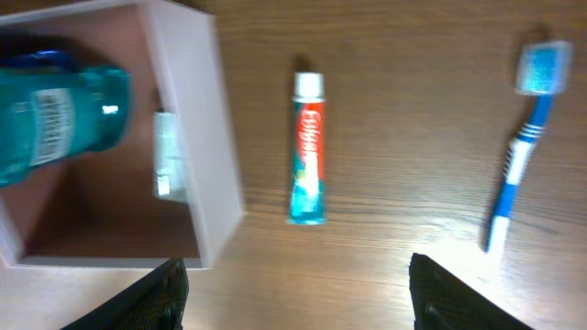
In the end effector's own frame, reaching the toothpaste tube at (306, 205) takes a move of 1 inch to the right, 3 inches down and 7 inches forward.
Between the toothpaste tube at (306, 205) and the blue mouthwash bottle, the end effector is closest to the toothpaste tube.
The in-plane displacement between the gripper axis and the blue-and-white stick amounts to 7 inches to the right and 2 inches up.
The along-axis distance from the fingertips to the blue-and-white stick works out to 6 inches.
